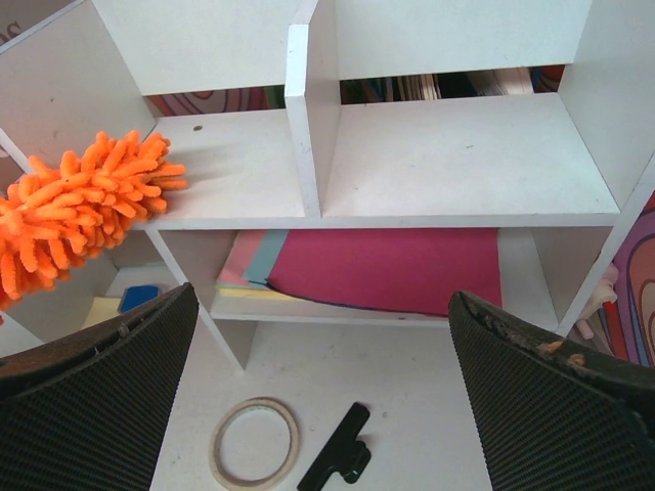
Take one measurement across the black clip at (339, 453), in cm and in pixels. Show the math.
Real size ~ 4.4 cm
Edge pixels: (325, 444), (363, 470)
Size in pixels = sqrt((363 - 325)**2 + (470 - 444)**2) = 46 px
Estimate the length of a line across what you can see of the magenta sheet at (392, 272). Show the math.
Real size ~ 21.0 cm
Edge pixels: (271, 272), (498, 272)
Size in pixels = 498 - 271 = 227 px
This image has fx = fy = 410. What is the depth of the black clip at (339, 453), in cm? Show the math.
Depth = focal length * real size / size in pixels = 410 * 4.4 / 46 = 39.2 cm
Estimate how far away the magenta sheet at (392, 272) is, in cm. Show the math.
Depth = focal length * real size / size in pixels = 410 * 21.0 / 227 = 37.9 cm
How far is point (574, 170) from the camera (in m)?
0.27
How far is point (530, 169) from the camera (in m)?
0.28
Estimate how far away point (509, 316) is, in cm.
11.3
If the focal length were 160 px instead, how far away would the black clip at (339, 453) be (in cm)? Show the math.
Depth = focal length * real size / size in pixels = 160 * 4.4 / 46 = 15.3 cm
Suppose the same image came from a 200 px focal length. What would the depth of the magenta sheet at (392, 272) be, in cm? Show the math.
Depth = focal length * real size / size in pixels = 200 * 21.0 / 227 = 18.5 cm
